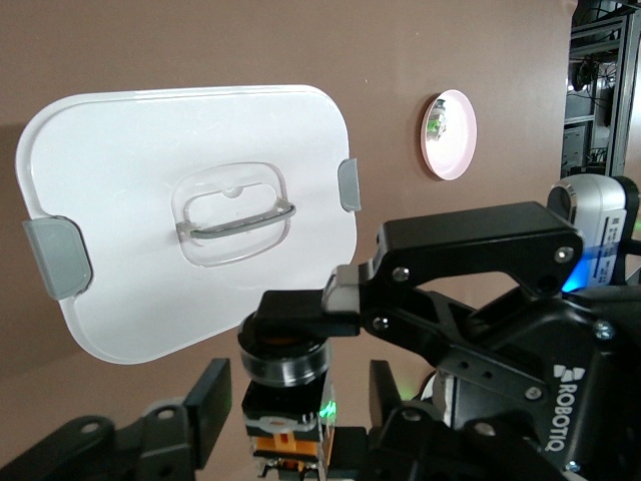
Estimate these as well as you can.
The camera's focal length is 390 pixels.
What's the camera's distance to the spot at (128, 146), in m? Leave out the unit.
0.321

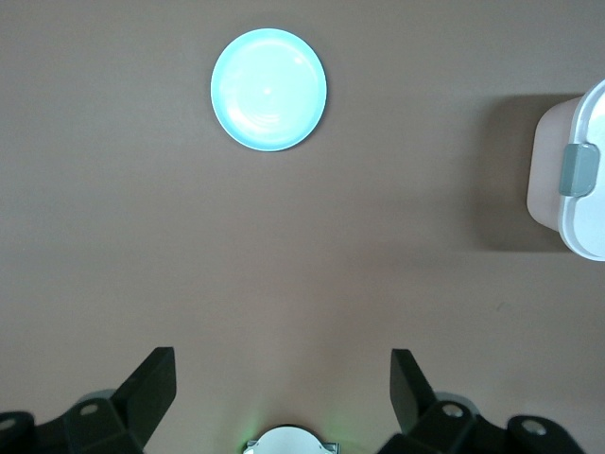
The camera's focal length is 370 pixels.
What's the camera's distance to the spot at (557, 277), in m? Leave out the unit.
0.643

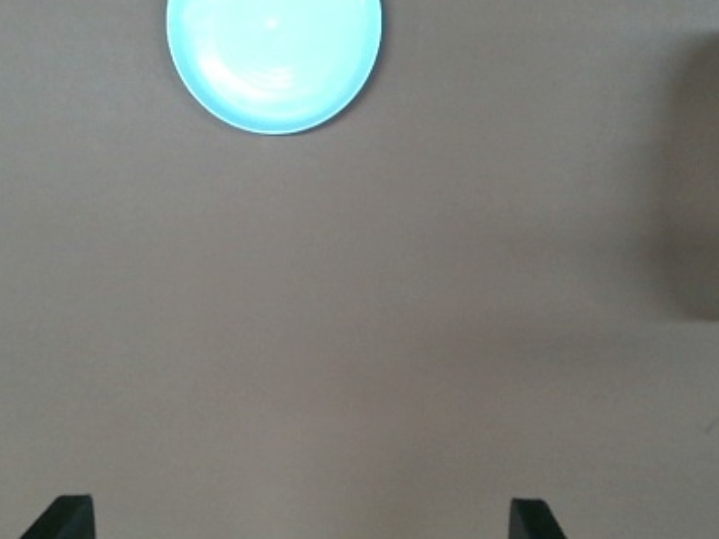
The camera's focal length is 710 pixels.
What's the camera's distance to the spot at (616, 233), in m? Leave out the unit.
0.644

